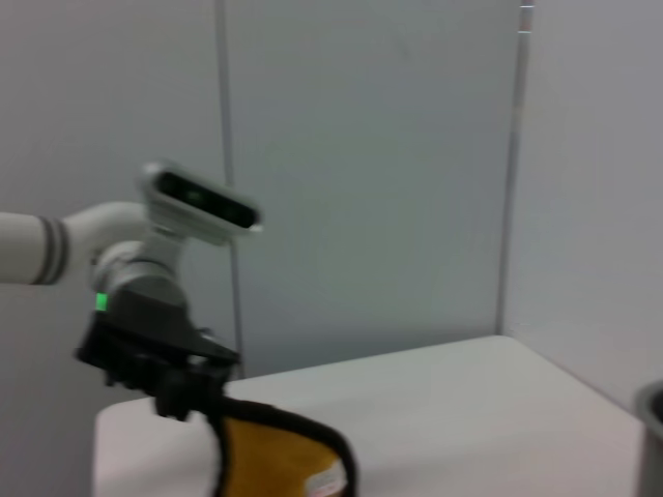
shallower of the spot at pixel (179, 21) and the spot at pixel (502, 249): The spot at pixel (179, 21)
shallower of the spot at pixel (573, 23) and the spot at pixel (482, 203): The spot at pixel (573, 23)
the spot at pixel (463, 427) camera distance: 70.6 centimeters
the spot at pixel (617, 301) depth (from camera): 77.2 centimeters
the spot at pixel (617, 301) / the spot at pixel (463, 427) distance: 25.1 centimeters
